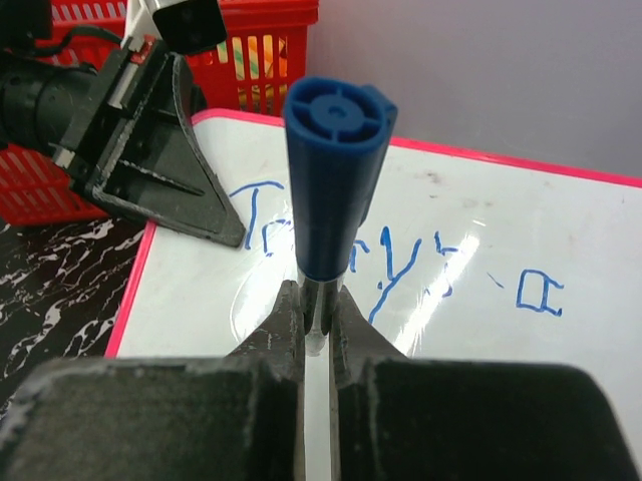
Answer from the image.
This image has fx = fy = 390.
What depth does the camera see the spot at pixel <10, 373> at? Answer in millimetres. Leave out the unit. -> 343
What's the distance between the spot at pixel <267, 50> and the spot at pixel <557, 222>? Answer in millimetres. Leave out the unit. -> 324
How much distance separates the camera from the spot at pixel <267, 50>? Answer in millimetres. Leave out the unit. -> 405
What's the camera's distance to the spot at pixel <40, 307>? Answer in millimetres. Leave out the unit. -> 402
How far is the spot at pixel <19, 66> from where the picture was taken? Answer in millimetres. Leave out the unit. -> 226
